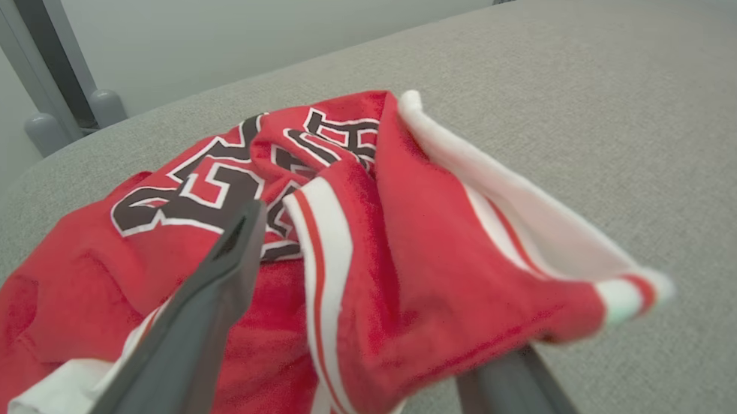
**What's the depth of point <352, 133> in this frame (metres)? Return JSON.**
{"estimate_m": 0.169}

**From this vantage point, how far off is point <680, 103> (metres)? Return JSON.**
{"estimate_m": 0.354}

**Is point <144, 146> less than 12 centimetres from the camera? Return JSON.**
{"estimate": false}

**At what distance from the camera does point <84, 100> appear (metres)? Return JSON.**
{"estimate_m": 0.468}

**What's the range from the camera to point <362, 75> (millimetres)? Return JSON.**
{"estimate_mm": 346}

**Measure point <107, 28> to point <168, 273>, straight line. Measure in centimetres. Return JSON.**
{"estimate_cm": 48.2}

